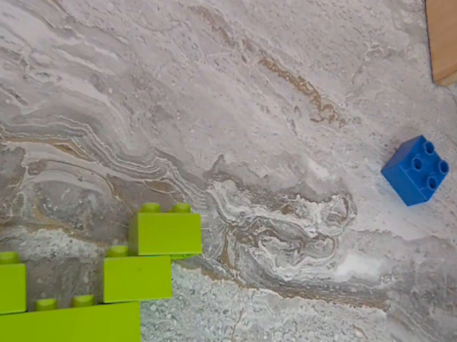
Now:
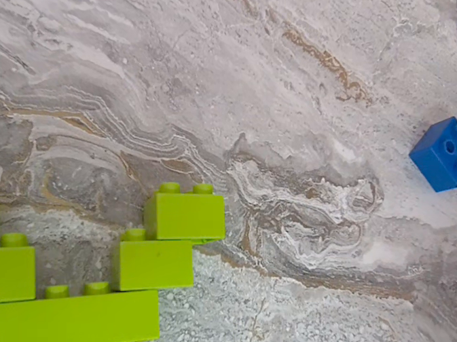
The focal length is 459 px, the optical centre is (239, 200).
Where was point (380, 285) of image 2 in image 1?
[354, 294]
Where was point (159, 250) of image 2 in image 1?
[140, 264]
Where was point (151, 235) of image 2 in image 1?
[133, 251]
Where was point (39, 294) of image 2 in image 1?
[29, 307]
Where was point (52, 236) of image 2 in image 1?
[43, 253]
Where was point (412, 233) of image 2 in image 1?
[384, 245]
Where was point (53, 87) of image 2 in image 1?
[44, 117]
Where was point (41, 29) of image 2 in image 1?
[32, 64]
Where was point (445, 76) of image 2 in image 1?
[415, 96]
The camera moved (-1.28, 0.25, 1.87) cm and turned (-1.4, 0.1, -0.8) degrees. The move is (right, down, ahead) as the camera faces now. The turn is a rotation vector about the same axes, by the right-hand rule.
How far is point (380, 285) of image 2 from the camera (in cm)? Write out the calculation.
In image 1: (354, 294)
Lens distortion: small, but non-square pixels can throw off triangulation
Estimated depth ≈ 27.8 cm
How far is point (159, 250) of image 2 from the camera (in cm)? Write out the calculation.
In image 1: (140, 264)
Lens distortion: small, but non-square pixels can throw off triangulation
Estimated depth ≈ 19.8 cm
